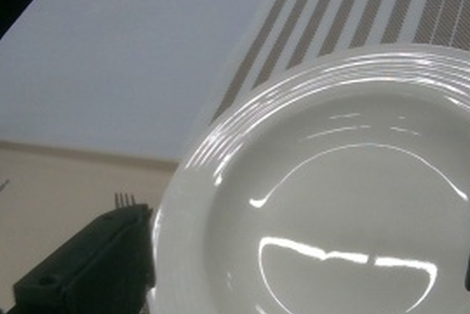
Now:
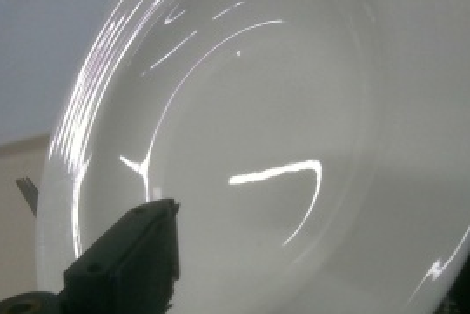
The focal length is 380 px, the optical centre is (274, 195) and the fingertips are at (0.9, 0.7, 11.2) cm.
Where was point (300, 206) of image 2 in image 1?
[405, 299]
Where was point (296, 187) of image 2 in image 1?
[410, 281]
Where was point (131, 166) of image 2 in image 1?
[251, 205]
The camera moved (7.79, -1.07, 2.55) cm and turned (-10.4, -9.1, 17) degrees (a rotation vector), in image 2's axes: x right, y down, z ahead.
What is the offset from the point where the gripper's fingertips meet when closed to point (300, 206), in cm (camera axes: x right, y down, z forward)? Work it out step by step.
In image 1: (405, 299)
Lens distortion: small
Corrected for the turn = (405, 299) rotated by (10.4, 9.1, -17) degrees = (489, 180)
Disparity in x = 489 - 300 = 189 px
Pixels from centre = 489 - 274 = 215 px
Depth = (focal length × move right - pixels from centre × move ahead) / disparity = (380 × 7.79 - 215 × 2.55) / 189 = (2960.2 - 548.25) / 189 = 2411.95 / 189 = 12.8 cm
Right of the camera = (x - centre x) × depth / focal length = (300 - 274) × 12.8 / 380 = 0.9 cm
Down from the camera = (y - centre y) × depth / focal length = (206 - 195) × 12.8 / 380 = 0.4 cm
Offset = (right, down, depth) - fingertips = (0.9, 0.4, 12.8) - (0.9, 0.7, 11.2) = (0.0, -0.3, 1.6) cm
Between the fingers? no
